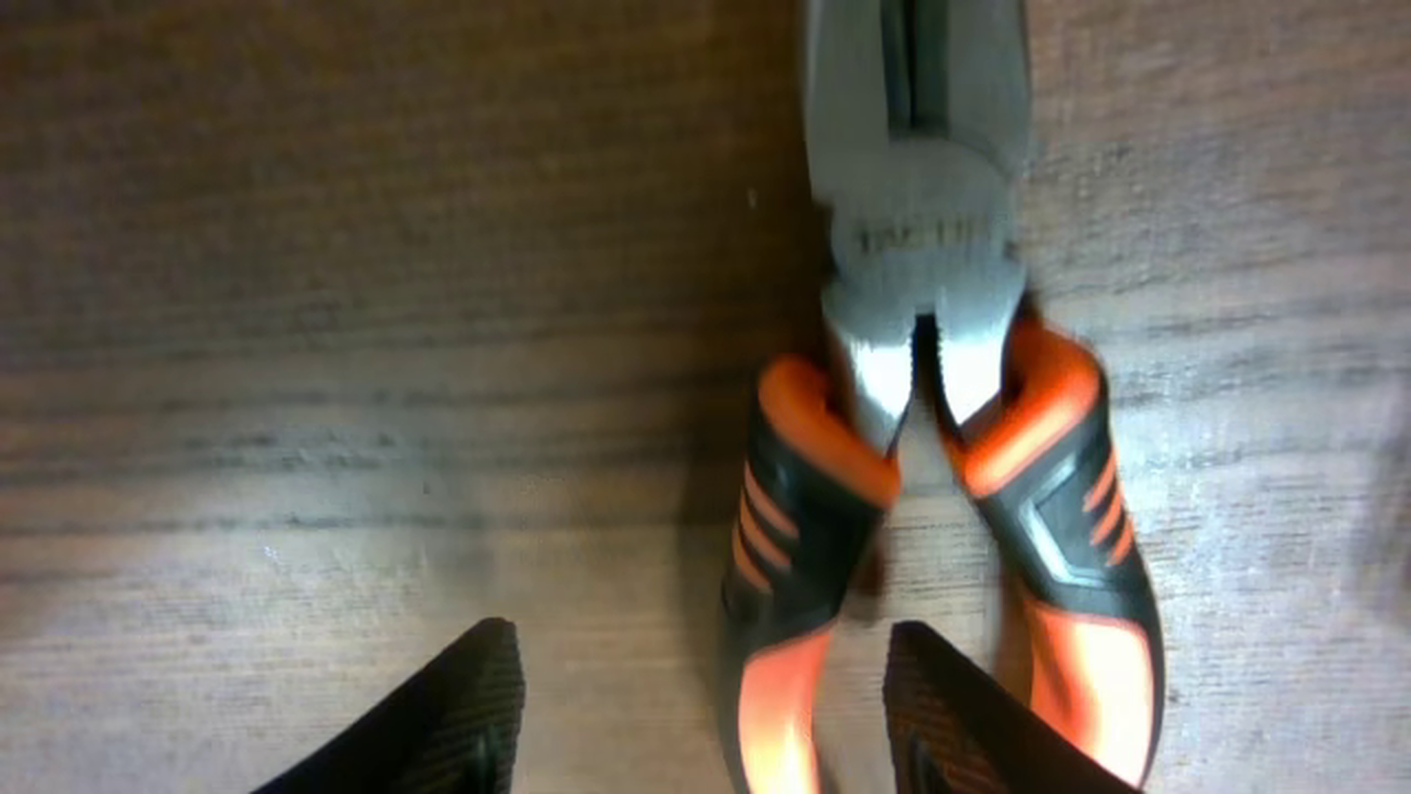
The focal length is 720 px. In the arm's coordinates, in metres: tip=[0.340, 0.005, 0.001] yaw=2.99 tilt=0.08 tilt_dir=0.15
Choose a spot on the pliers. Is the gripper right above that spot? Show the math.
Pliers: at (913, 62)
Where the gripper would land: (704, 599)
Gap right in the picture ≈ 0.017 m
Gap up in the picture ≈ 0.072 m
Picture right, in the arm's axes = (cos(yaw), sin(yaw)) = (cos(2.99), sin(2.99)) = (-0.989, 0.151)
Picture up, in the arm's axes = (-sin(yaw), cos(yaw)) = (-0.151, -0.989)
Move = gap right × picture right + gap up × picture up = 0.017 × (-0.989, 0.151) + 0.072 × (-0.151, -0.989) = (-0.028, -0.069) m
Goal = tip + move = (0.340, 0.005) + (-0.028, -0.069) = (0.312, -0.064) m
Length of the move = √((-0.028)² + (-0.069)²) = 0.074 m
Lined up (within 0.02 m)? 0.074 ≥ 0.02, so no
